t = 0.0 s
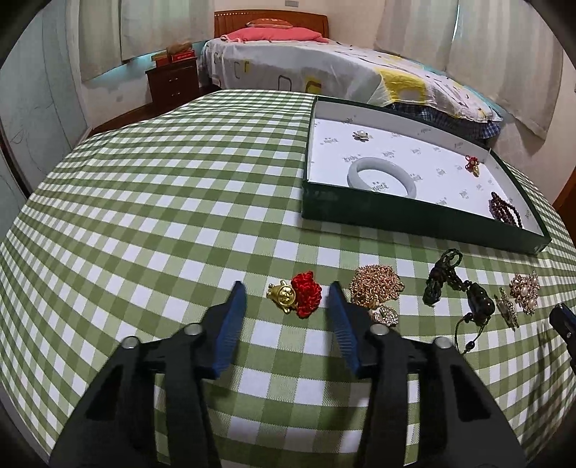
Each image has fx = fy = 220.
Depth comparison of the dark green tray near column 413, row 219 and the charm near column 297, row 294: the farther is the dark green tray.
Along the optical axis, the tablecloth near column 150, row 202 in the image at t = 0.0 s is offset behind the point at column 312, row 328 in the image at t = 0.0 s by six centimetres.
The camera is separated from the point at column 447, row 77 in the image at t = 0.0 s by one hundred four centimetres.
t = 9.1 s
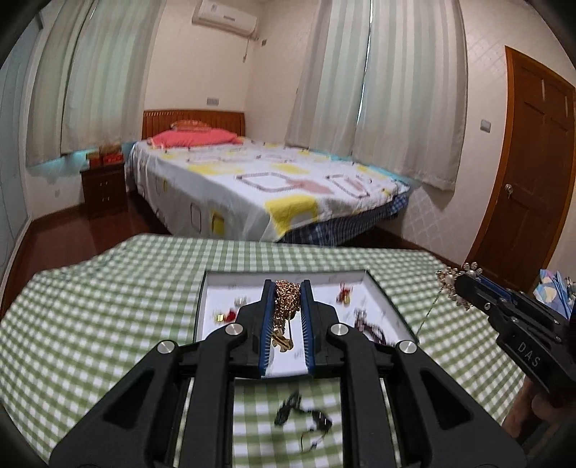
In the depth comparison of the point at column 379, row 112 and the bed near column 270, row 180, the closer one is the bed near column 270, row 180.
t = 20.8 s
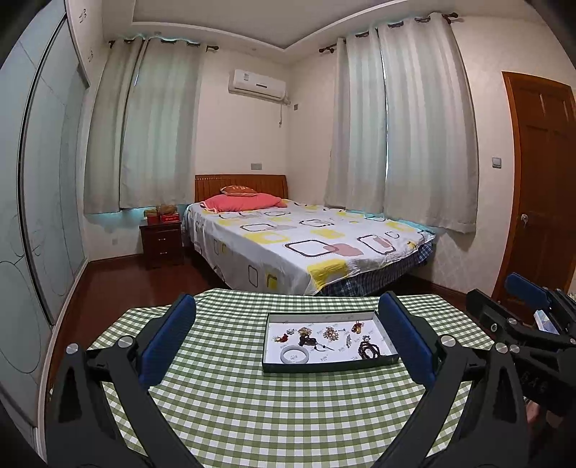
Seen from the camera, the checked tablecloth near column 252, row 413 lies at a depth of thirty-one centimetres.
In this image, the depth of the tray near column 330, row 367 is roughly forty-two centimetres.
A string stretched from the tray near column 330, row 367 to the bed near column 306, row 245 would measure seventy-six centimetres.
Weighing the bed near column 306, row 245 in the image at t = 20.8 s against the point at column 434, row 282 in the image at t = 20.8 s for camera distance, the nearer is the bed near column 306, row 245 in the image at t = 20.8 s.
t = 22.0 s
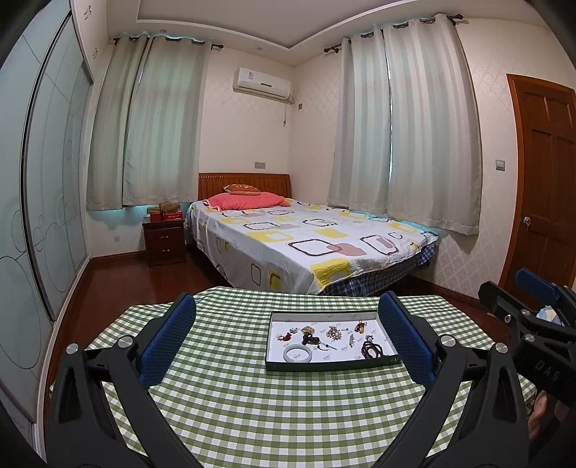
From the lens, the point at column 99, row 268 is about one hundred seventy-seven centimetres away.
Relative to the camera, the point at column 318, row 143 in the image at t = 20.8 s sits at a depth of two hundred sixty-nine centimetres.
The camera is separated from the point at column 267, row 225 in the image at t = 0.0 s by sixteen centimetres.
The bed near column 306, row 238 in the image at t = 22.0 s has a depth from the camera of one hundred twenty-seven centimetres.
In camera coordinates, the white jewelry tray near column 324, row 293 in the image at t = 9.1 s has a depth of forty-two centimetres.
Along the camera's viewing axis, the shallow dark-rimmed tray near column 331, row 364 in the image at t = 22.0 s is forty-two centimetres out.
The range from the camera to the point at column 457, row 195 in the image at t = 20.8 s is one hundred thirty-eight centimetres.
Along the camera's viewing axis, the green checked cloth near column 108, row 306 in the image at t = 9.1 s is twenty-eight centimetres out.
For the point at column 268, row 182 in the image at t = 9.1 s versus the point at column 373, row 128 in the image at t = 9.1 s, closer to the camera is the point at column 268, row 182 in the image at t = 9.1 s.
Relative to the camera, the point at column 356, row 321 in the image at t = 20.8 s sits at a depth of sixty-two centimetres.
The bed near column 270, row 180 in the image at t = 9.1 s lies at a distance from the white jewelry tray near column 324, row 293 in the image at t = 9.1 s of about fifty-seven centimetres.
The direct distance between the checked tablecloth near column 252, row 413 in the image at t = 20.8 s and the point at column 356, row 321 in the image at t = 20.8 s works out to forty-two centimetres.
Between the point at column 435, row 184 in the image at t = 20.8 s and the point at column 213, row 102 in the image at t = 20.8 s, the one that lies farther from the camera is the point at column 213, row 102 in the image at t = 20.8 s.
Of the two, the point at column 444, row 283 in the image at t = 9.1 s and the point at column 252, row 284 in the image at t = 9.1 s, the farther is the point at column 252, row 284 in the image at t = 9.1 s.
